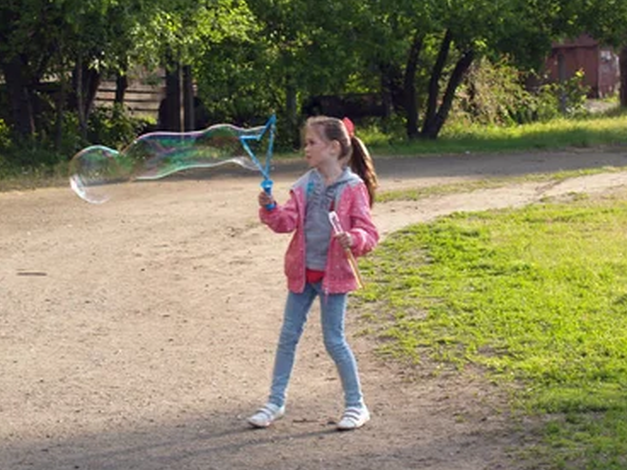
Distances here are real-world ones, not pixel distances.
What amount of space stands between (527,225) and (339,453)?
817 cm

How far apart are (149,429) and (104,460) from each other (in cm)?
63

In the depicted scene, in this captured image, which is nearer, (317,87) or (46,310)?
(46,310)

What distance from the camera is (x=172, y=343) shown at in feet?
32.9

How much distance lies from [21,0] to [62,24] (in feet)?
2.42

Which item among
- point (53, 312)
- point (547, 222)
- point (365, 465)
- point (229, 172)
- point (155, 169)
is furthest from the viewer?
point (229, 172)

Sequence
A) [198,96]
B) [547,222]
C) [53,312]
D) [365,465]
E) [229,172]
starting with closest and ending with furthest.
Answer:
[365,465], [53,312], [547,222], [229,172], [198,96]

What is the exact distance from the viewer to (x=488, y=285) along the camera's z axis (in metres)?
11.4

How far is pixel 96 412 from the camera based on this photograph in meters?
8.08

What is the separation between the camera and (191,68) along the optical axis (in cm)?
2681

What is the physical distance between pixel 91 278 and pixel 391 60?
15342 mm

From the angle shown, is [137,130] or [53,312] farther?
[137,130]

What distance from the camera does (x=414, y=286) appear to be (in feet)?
38.5

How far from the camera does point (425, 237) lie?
14.3 metres

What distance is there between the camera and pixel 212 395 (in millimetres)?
8443

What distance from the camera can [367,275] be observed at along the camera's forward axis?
12.5 meters

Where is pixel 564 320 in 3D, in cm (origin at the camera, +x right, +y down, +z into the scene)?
(176, 60, 981)

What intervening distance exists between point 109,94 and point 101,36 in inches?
415

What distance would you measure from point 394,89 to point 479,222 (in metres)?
14.9

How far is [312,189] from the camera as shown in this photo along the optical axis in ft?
25.6

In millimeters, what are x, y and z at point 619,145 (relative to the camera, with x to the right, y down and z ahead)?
(5869, -1717, 26912)

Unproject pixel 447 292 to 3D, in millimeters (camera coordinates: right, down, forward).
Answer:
(1079, 460, 11302)

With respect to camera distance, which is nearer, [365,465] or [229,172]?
[365,465]
